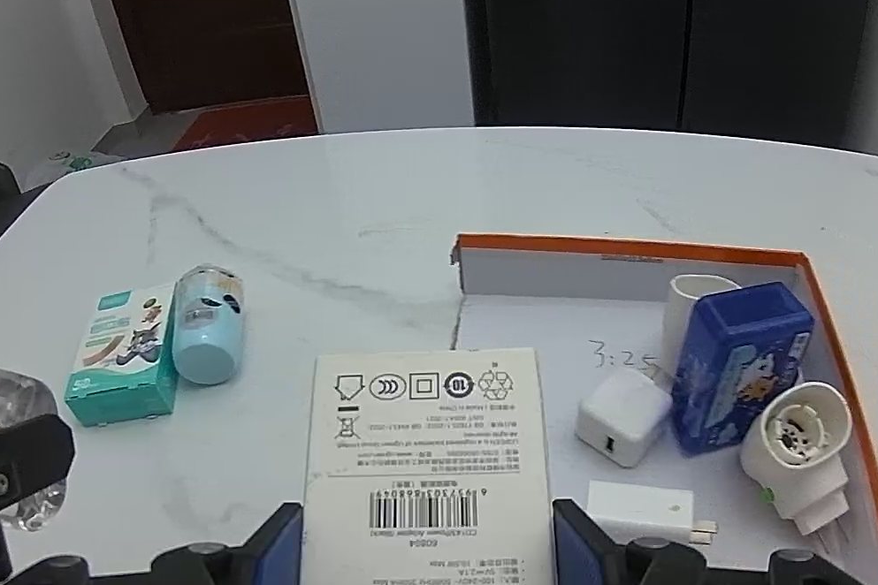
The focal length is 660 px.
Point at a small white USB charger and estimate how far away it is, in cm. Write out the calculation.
Position in the image: (624, 421)
Edges: (595, 450), (652, 380)
Size in pixels = sqrt((652 - 595)^2 + (450 - 380)^2) = 90 px
Actual size: about 4.8 cm
Depth = focal length * actual size / size in pixels = 660 * 4.8 / 90 = 35.2 cm
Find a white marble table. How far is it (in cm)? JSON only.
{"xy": [332, 217], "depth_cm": 52.7}
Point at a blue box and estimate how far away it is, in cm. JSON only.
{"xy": [739, 376], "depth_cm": 29.3}
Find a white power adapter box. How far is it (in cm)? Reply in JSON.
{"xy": [427, 491], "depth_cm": 13.5}
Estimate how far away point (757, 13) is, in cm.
107.4
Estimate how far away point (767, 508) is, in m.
0.31
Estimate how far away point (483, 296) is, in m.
0.44
